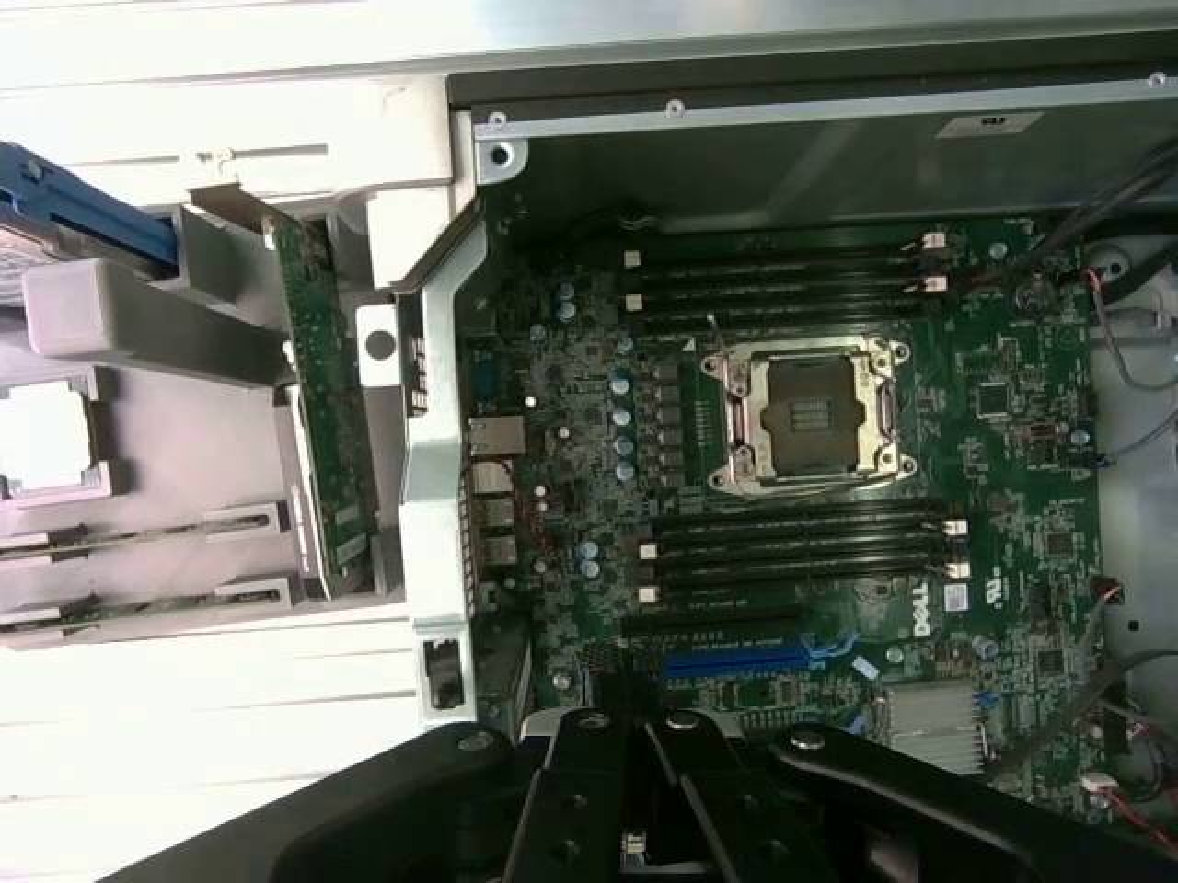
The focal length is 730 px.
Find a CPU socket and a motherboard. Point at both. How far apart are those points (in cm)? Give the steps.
CPU socket: at (812, 427), depth ≈ 35.1 cm
Motherboard: at (779, 464), depth ≈ 35.1 cm
Offset across the image ≈ 2.4 cm
Depth offset = 35.1 − 35.1 = 0.0 cm
Total distance = √(offset across the image² + depth offset²) = √(2.4² + 0.0²) = 2.4 cm
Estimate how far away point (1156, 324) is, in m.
0.360
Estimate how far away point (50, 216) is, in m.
0.251
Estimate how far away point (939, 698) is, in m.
0.353
